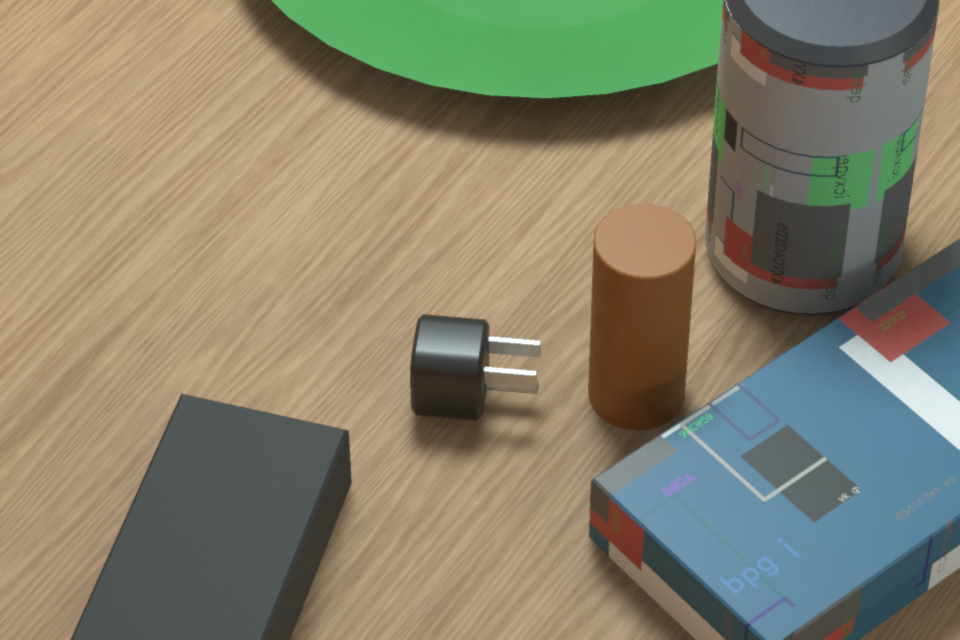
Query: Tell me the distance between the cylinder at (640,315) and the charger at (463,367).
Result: Best guess: 6.2 centimeters.
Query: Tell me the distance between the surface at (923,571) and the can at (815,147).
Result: Best guess: 13.5 centimeters.
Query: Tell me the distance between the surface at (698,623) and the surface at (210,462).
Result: Best guess: 15.6 centimeters.
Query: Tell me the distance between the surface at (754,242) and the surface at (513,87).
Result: Best guess: 11.6 centimeters.
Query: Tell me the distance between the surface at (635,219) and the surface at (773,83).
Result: Best guess: 5.9 centimeters.
